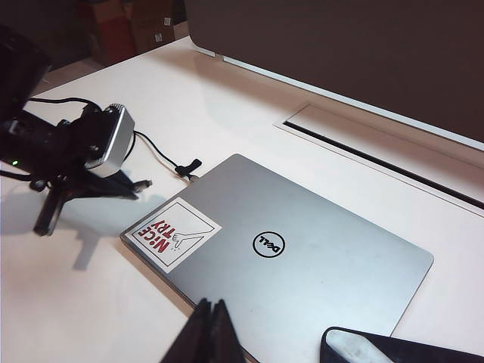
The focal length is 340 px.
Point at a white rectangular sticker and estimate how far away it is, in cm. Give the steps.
Position in the image: (172, 234)
Opposite edges: (146, 254), (198, 211)
Apparent size = √((198 - 146)² + (254 - 211)²) = 67 px
Actual size ≈ 9.0 cm
Distance from the camera = focal length · actual size / apparent size = 340 · 9.0 / 67 = 45.7 cm
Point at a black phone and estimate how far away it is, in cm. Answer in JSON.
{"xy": [343, 345], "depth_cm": 33.3}
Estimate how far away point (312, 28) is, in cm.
65.4
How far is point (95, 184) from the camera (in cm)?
38.4
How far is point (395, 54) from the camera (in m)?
0.578
